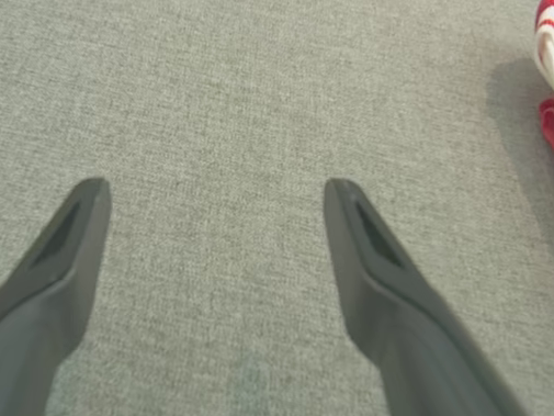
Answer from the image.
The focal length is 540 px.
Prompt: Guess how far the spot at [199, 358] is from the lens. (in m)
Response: 0.141 m

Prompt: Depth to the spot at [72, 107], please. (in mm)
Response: 170 mm

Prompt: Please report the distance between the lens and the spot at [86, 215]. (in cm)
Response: 8.9 cm

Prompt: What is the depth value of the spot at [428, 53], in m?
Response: 0.243 m

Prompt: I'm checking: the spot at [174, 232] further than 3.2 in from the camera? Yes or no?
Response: Yes

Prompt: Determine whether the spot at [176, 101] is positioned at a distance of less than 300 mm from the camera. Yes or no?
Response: Yes

